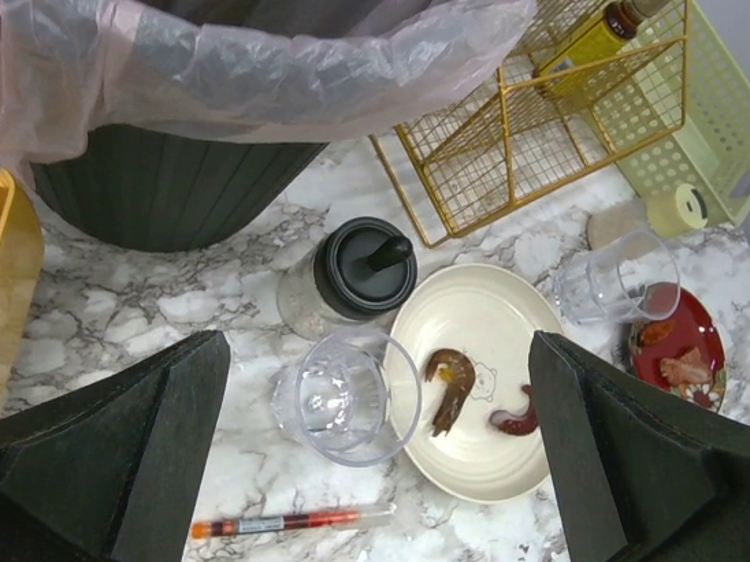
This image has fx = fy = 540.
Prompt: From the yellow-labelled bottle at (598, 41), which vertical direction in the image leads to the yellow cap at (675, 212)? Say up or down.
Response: down

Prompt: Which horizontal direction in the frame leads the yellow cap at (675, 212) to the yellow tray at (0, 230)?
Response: left

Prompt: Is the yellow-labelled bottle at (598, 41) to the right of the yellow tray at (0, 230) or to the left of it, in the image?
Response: right

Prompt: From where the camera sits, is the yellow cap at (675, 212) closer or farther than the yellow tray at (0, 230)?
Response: farther

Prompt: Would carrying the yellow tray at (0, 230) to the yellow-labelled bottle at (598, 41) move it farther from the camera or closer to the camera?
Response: farther

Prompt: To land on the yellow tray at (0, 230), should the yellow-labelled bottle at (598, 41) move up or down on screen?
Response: down

